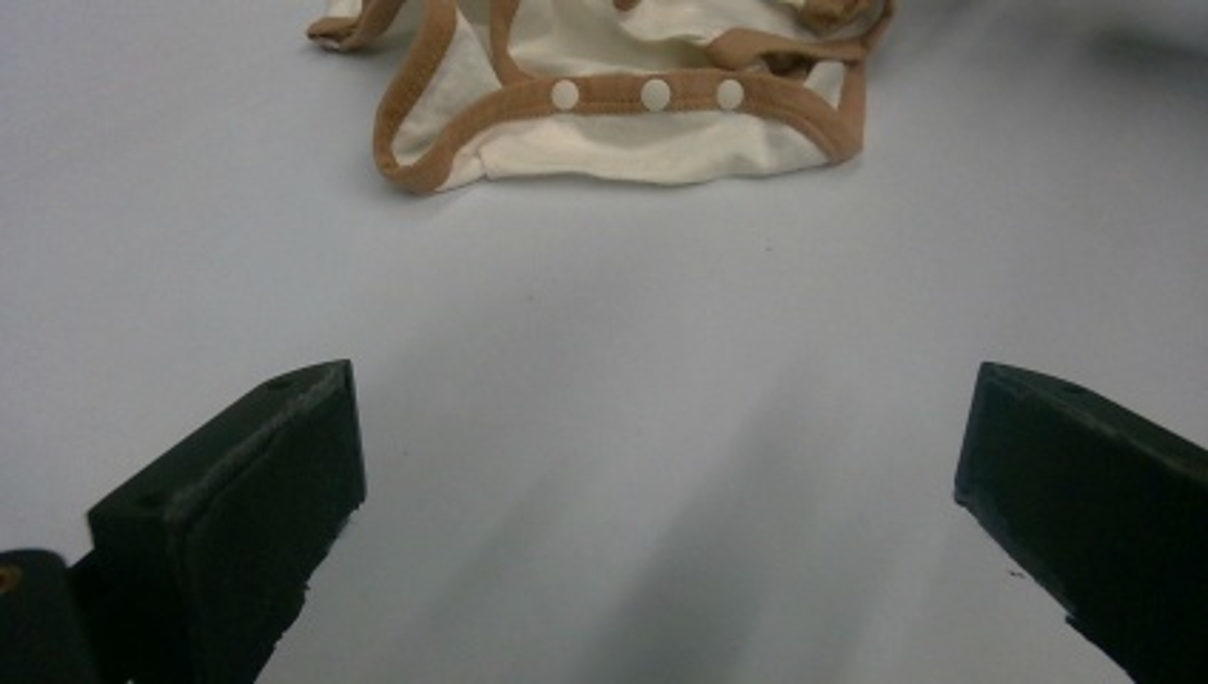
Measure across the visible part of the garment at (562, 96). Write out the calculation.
Real span ~ 16.4 cm
Edges: (383, 96), (864, 96)
Span in the image = 864 - 383 = 481 px
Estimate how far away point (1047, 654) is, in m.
0.133
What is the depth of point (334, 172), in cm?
18.2
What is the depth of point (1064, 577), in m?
0.071
